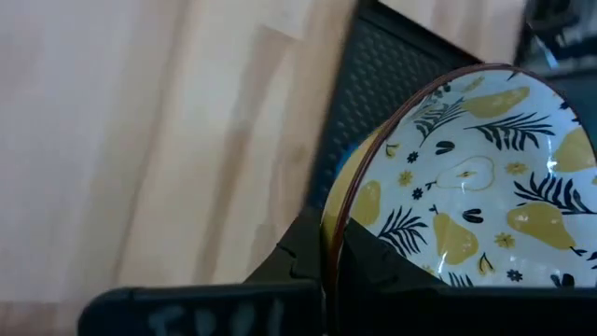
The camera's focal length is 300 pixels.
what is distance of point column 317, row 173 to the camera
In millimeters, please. Approximately 281 mm
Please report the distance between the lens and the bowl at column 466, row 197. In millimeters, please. Approximately 141 mm
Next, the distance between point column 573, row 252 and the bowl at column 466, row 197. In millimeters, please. Approximately 47 mm
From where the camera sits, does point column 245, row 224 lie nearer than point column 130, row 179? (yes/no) No
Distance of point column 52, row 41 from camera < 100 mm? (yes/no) No
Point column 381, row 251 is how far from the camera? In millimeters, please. Approximately 74 mm
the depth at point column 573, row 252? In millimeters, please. Approximately 129 mm
